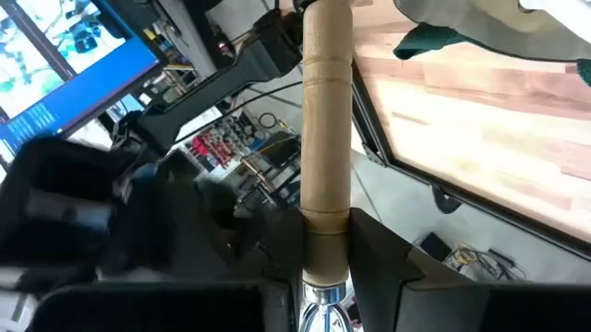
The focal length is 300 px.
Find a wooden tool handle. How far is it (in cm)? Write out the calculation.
Location: (329, 40)
Edge pixels: (302, 142), (350, 143)
Size in the image = √((350 − 302)² + (143 − 142)²) = 48 px
Physical size ≈ 1.6 cm
Depth = focal length × physical size / size in the image = 300 × 1.6 / 48 = 10.0 cm
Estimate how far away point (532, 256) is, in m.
2.137
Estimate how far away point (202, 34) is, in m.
0.766
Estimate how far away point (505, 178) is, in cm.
45.4
